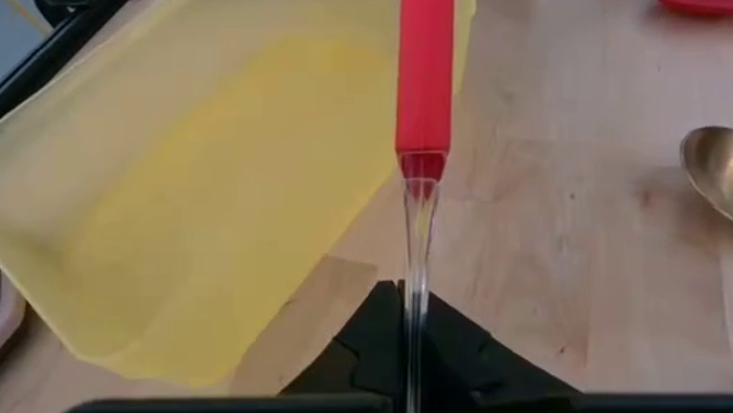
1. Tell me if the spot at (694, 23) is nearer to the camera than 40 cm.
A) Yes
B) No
A
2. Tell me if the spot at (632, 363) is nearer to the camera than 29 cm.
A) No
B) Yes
B
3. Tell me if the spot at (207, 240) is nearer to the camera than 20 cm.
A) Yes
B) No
B
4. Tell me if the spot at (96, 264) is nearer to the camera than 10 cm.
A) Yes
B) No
B
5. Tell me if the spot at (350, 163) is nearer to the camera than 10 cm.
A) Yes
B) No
B
